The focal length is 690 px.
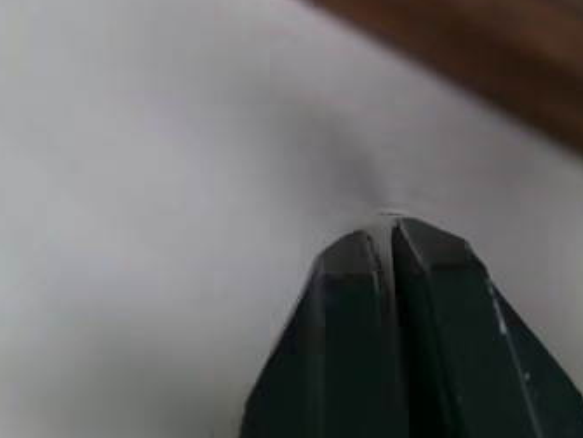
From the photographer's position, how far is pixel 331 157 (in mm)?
114

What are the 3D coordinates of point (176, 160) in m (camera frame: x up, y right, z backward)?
(0.010, -0.019, -0.113)

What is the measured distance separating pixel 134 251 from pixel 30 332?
19 mm

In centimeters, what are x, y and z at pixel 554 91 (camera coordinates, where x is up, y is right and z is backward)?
(2.2, 4.5, -11.5)

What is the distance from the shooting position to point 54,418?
0.320ft

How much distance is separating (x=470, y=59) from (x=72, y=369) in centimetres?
8.1

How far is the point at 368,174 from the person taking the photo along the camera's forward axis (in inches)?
4.47

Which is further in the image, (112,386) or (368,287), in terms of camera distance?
(112,386)

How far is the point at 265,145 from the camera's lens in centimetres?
11.5

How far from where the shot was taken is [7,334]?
102 mm

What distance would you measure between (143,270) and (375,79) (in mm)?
51

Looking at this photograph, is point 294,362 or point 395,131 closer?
point 294,362

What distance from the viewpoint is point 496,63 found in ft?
0.382

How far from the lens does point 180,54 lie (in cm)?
12.0

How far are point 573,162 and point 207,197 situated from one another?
0.208ft

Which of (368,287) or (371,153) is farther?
(371,153)

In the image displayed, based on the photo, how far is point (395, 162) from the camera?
0.377 ft

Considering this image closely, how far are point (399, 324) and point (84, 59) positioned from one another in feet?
0.248

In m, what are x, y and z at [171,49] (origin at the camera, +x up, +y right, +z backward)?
(0.030, -0.021, -0.120)

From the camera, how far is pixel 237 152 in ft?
0.374
